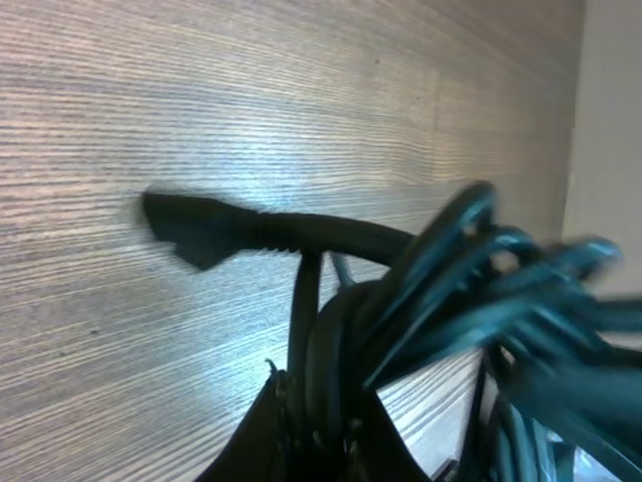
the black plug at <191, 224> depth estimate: 224mm
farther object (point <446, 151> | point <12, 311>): Point <446, 151>
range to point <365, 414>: 73mm
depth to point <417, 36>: 354mm
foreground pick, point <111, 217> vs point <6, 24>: Point <6, 24>
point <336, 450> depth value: 76mm
